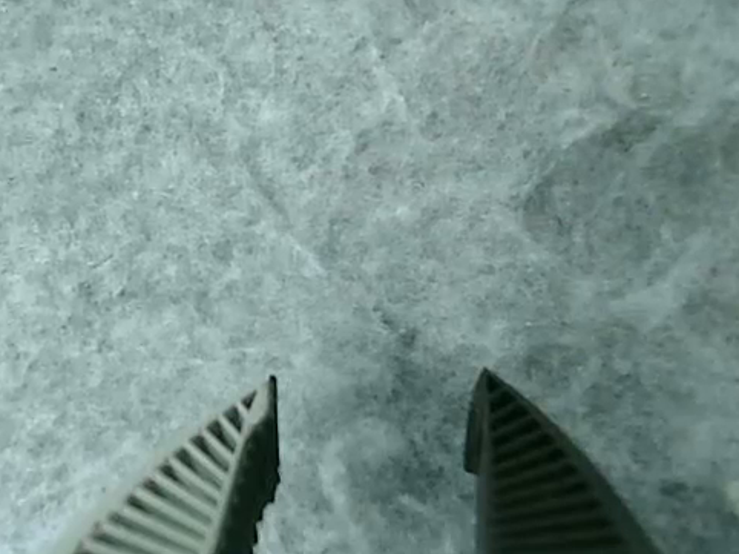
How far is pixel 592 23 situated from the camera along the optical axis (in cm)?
15.7

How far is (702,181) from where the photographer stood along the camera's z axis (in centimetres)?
14.5

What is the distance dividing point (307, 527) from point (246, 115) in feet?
0.307

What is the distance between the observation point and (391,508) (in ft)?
0.453

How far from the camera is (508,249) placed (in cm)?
14.7

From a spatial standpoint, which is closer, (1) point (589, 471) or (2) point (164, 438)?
(1) point (589, 471)

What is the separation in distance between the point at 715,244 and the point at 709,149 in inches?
0.80

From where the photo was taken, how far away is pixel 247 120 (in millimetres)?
163

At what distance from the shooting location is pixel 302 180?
158 millimetres

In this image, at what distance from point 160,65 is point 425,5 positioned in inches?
2.57

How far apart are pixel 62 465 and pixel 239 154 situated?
3.16 inches

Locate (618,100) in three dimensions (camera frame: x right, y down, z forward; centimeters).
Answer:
(5.3, -3.7, 15.1)

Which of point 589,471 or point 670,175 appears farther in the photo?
point 670,175

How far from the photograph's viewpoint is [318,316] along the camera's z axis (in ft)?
0.492

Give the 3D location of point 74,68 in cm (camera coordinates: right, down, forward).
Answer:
(-7.4, -5.2, 17.4)

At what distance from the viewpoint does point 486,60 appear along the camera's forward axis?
158mm

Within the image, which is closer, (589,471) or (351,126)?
(589,471)

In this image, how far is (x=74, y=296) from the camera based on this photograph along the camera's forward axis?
15.9 cm

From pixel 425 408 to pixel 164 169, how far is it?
0.082m

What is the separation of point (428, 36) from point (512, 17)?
0.063 ft

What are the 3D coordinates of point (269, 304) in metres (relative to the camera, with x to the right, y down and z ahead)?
(-0.022, 0.006, 0.152)
